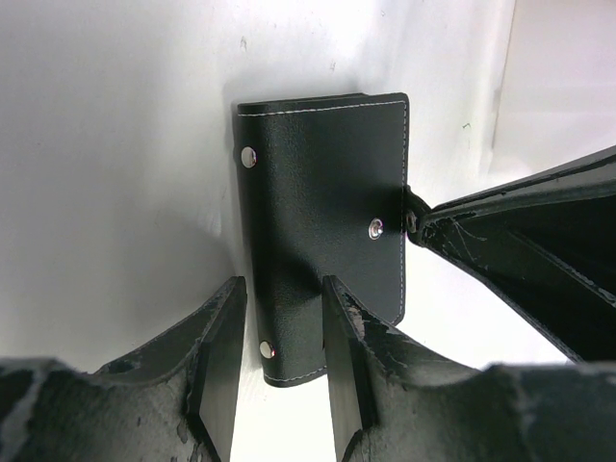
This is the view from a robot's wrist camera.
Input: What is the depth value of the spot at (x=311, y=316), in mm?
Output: 161 mm
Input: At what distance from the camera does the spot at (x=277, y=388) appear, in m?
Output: 0.164 m
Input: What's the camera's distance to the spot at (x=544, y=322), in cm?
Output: 13.3 cm
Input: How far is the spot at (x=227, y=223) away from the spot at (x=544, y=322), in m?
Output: 0.107 m
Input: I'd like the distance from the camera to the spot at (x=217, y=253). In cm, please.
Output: 14.4 cm
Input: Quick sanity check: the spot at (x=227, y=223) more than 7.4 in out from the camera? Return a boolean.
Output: false
